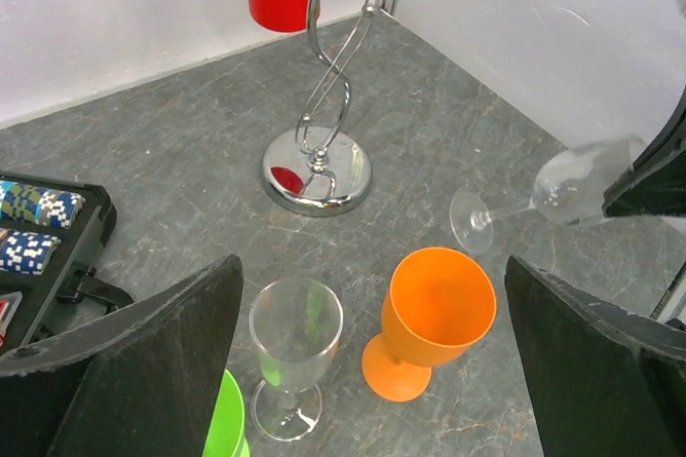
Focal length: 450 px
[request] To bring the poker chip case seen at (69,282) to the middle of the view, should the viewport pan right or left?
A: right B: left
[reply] B: left
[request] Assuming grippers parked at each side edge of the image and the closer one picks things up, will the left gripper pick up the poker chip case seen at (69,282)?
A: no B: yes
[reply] B: yes
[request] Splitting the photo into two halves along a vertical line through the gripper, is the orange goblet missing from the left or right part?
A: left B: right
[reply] A: left
